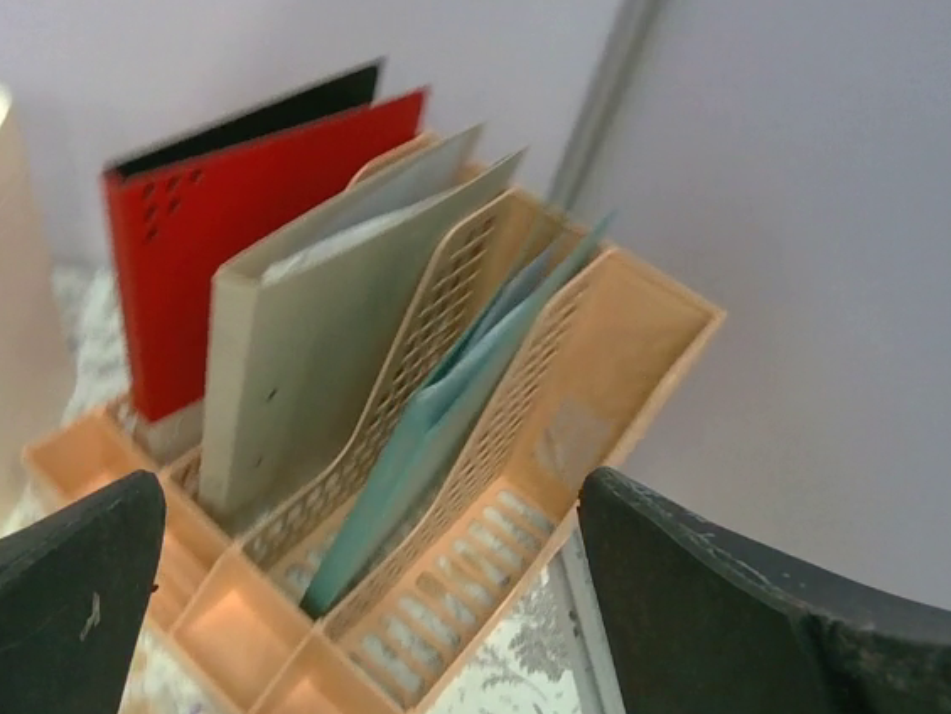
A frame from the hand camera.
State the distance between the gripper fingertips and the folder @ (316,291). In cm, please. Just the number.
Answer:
25.3
